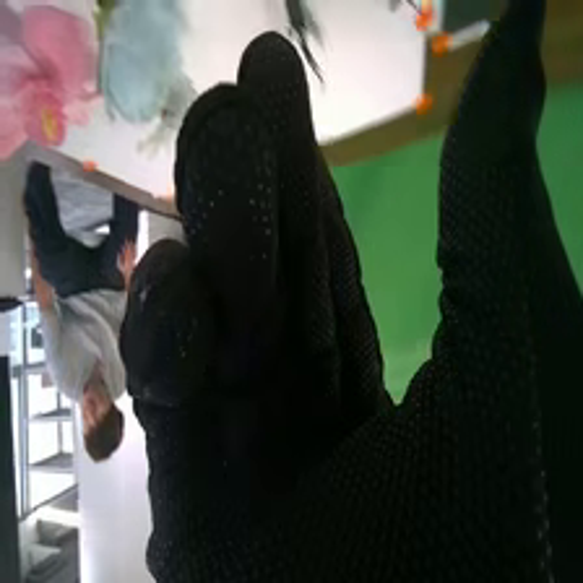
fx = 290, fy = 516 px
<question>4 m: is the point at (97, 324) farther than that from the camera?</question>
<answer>no</answer>
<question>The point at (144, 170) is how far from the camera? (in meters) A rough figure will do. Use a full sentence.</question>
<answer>Looking through the camera, the point at (144, 170) is about 0.30 m away.</answer>
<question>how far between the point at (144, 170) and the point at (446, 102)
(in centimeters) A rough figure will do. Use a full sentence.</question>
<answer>The 3D distance between the point at (144, 170) and the point at (446, 102) comes to 29 cm.</answer>
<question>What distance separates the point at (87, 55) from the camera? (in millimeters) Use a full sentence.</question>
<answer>Measured from the camera, the point at (87, 55) is 163 mm away.</answer>
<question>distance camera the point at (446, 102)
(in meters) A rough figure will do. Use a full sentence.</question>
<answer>Relative to the camera, the point at (446, 102) sits at a depth of 0.26 m.</answer>
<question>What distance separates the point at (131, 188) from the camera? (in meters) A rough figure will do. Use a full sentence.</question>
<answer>The depth of the point at (131, 188) is 0.32 m.</answer>
